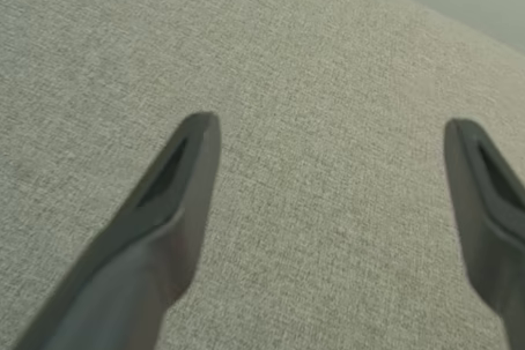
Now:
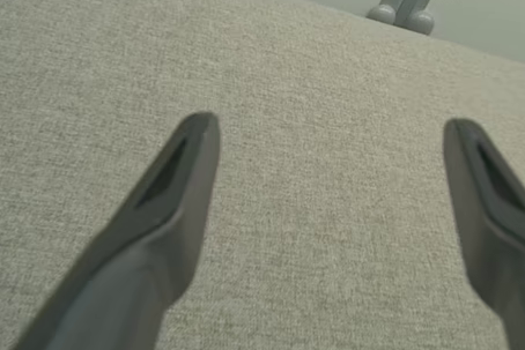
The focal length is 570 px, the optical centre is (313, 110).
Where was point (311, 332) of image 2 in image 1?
hidden
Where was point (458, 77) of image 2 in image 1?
out of view
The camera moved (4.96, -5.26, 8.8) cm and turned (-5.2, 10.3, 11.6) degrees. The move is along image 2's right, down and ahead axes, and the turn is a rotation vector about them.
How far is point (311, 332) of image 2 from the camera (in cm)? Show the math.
Match in image 1: hidden, so can't triangulate
Estimated depth: about 20.4 cm
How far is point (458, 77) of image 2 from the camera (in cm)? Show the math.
Match in image 1: out of view, so can't triangulate
Estimated depth: about 38.4 cm
